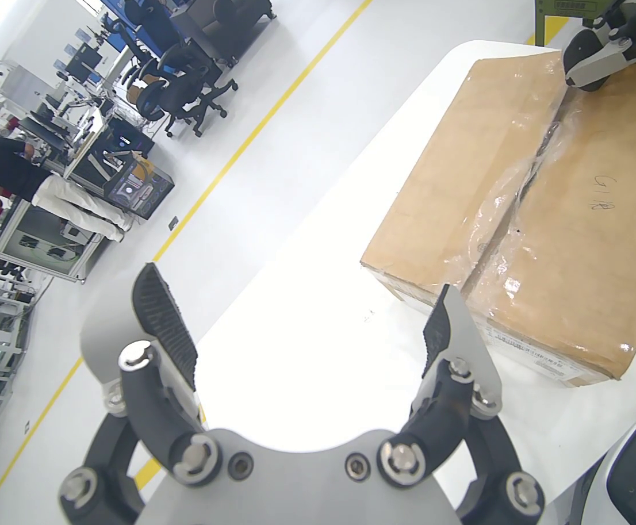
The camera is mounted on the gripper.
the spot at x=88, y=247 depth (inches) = 111
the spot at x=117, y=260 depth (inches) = 104
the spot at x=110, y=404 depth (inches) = 3
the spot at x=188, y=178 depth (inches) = 99
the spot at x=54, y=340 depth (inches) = 107
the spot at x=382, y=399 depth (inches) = 16
